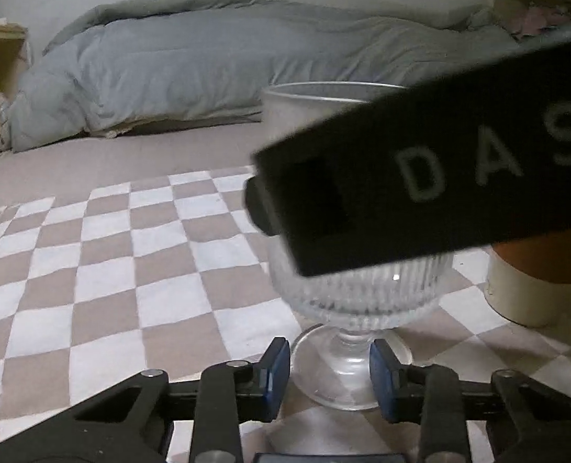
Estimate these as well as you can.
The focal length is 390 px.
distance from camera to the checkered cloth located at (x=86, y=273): 0.24 metres
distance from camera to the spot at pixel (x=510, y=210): 0.04 metres
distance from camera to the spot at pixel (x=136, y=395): 0.09 metres
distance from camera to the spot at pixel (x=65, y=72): 0.76 metres
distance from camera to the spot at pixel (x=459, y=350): 0.18 metres
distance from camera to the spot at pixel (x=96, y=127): 0.82 metres
